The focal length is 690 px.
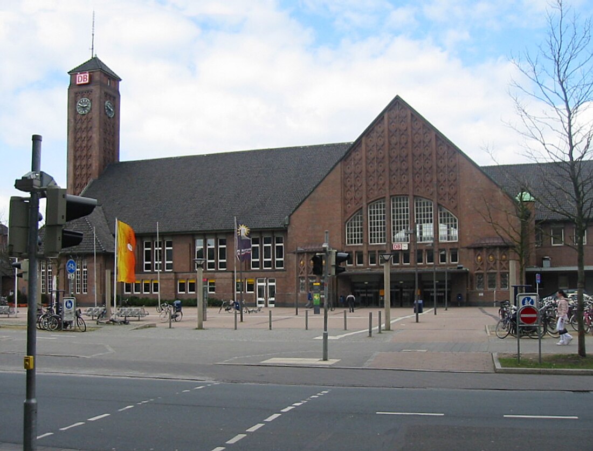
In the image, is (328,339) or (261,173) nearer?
(328,339)

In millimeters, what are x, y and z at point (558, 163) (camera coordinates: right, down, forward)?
(7019, -1655, 18516)

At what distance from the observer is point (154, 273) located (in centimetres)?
6856

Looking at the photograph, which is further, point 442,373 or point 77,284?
point 77,284

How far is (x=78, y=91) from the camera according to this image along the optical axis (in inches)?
2987

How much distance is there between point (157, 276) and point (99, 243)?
656 cm

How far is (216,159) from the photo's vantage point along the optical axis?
73.5 m

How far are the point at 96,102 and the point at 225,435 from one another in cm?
7037

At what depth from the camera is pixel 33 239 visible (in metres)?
6.68

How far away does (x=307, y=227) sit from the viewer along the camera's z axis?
61.8m

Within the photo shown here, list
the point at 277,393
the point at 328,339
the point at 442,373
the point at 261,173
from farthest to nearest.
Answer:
the point at 261,173 → the point at 328,339 → the point at 442,373 → the point at 277,393

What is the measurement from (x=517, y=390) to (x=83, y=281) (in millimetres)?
59239

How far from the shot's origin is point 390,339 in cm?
2527

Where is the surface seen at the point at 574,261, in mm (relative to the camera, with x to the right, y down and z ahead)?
(23661, 3052, 58781)

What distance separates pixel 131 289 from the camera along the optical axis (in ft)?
228

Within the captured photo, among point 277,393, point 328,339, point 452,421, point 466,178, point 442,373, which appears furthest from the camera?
point 466,178

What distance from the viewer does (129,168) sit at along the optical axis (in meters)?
76.4

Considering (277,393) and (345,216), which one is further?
(345,216)

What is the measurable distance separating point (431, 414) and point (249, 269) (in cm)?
5512

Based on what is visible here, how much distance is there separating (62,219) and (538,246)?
54860 millimetres

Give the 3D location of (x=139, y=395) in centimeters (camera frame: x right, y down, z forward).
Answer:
(-301, 324, 1321)

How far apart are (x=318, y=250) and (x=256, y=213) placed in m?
8.58

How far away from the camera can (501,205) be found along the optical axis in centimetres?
5272
